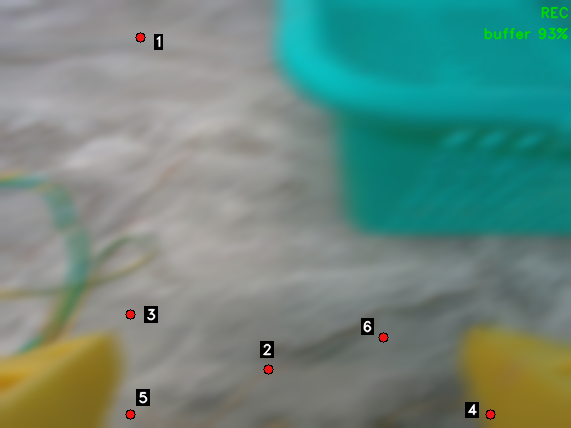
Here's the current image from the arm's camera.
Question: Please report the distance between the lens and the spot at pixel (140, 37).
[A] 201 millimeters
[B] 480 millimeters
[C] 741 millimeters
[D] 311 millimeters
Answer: D

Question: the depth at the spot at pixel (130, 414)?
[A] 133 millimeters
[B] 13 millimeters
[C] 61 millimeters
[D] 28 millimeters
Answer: A

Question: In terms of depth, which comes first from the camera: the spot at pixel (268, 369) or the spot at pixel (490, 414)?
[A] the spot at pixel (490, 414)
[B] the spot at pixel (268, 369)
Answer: A

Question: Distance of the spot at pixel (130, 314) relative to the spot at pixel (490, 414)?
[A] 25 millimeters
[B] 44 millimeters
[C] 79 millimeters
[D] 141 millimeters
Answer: D

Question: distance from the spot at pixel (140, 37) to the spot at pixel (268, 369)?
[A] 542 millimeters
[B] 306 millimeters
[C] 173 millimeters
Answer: B

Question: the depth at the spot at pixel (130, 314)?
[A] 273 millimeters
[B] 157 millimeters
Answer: B

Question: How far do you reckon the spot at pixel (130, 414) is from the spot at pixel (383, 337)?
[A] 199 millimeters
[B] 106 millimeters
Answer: B

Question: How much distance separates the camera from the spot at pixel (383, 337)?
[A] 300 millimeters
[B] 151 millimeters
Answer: B

